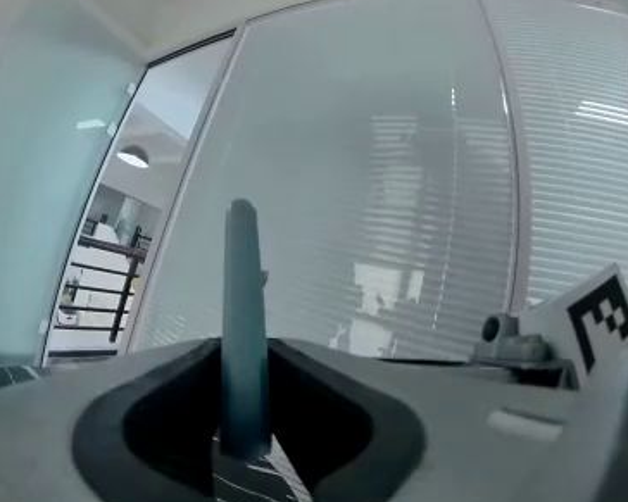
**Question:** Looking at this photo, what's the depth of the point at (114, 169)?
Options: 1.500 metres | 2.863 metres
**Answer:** 2.863 metres

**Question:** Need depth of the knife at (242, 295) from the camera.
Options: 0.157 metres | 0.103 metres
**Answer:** 0.103 metres

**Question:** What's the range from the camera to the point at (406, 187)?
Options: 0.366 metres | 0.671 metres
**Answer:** 0.671 metres

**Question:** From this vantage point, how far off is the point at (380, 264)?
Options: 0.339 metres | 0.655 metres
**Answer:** 0.655 metres

